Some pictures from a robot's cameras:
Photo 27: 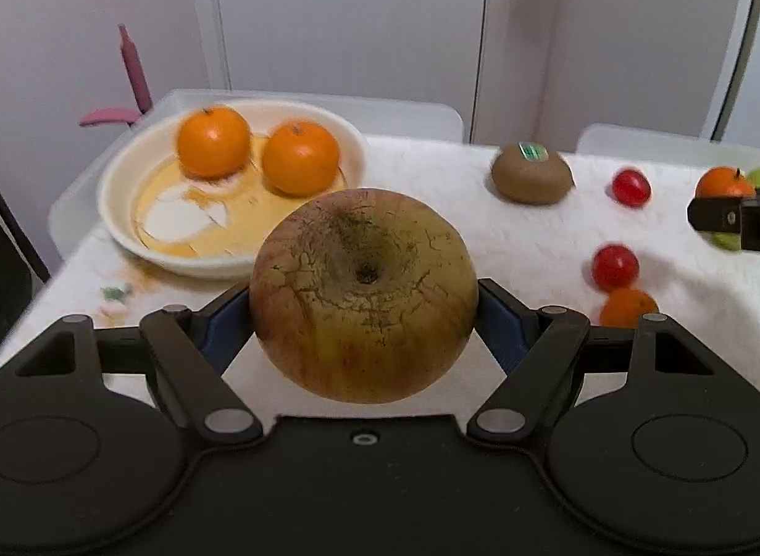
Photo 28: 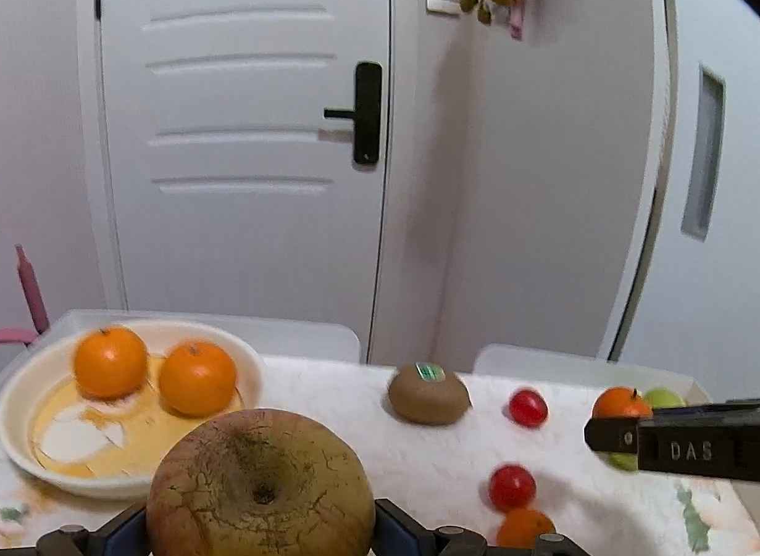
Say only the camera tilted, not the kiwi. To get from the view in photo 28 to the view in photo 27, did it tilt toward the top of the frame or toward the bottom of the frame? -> toward the bottom of the frame
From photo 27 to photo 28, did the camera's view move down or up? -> up
